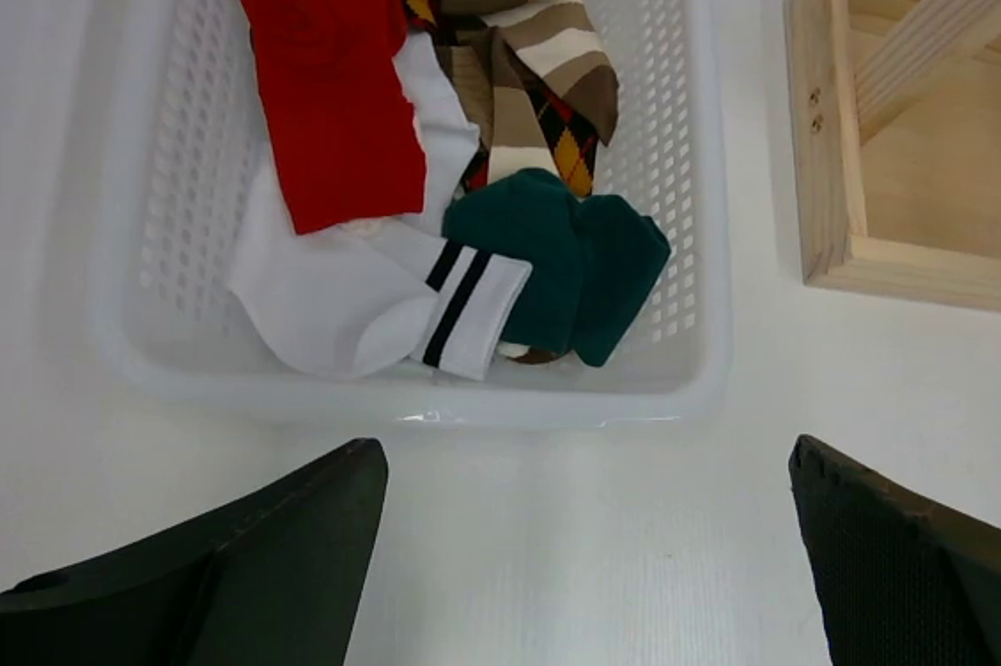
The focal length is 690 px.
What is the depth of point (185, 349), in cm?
28.9
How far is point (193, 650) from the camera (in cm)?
8.0
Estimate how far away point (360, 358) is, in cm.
33.7
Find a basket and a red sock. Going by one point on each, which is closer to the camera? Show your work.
Basket: at (170, 328), depth: about 28.8 cm
Red sock: at (321, 0), depth: about 34.5 cm
Compare the depths: 28.8 < 34.5
Answer: basket
